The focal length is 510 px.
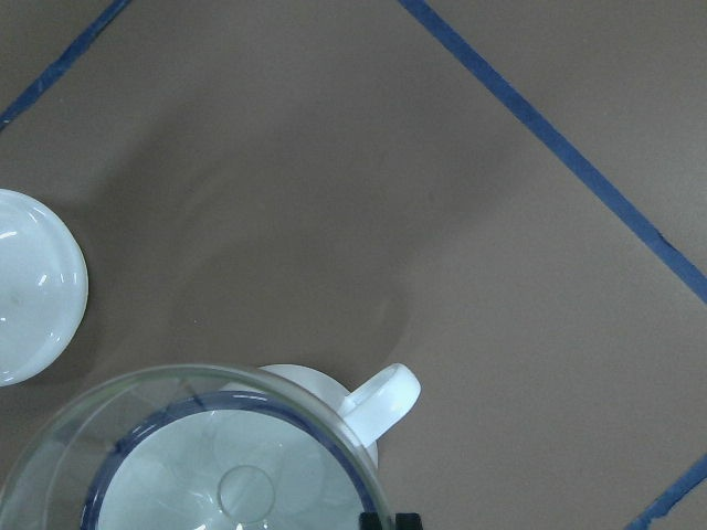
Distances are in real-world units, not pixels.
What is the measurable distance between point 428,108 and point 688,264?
0.16m

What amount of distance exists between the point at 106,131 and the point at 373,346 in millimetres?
191

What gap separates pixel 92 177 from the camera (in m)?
0.29

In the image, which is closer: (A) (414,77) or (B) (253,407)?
(B) (253,407)

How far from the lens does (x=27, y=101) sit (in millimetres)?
292

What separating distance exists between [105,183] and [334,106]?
135 millimetres

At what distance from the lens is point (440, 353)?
10.63 inches

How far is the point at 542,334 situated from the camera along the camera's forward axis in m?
0.27

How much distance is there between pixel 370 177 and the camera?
0.904 ft

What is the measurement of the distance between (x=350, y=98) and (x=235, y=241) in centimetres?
9.9

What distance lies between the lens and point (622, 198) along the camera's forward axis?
0.872ft

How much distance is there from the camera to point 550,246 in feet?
0.88

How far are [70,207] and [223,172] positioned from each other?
0.09m

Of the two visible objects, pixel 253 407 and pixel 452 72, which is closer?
pixel 253 407

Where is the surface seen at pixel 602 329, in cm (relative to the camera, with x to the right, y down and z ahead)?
(12.8, 3.2, 26.4)

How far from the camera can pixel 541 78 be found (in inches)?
10.68

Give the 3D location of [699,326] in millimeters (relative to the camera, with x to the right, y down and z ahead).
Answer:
(177, 30, 261)

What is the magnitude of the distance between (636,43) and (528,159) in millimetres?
83

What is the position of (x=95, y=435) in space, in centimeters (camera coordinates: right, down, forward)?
(-9.9, 6.5, 19.6)

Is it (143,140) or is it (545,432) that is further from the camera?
(143,140)

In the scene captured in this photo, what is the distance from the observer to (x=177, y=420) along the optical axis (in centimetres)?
19.2
